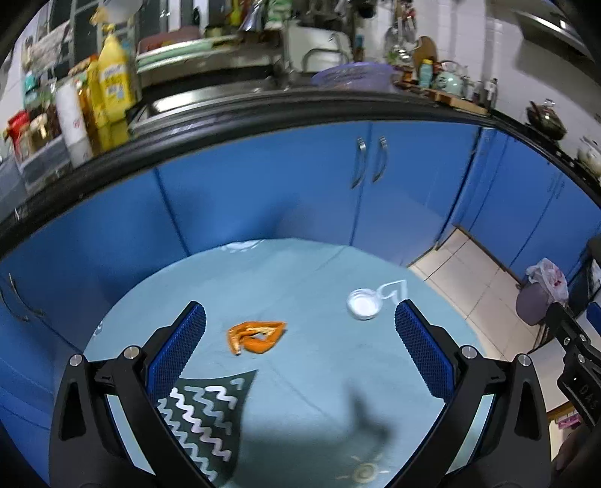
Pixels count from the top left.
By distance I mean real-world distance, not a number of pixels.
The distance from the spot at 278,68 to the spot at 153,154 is six hundred twenty-one millimetres.
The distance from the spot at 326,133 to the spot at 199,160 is two hundred millimetres.
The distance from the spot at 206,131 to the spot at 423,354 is two hundred ninety-five millimetres.
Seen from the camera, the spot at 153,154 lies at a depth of two hundred twenty-two millimetres.
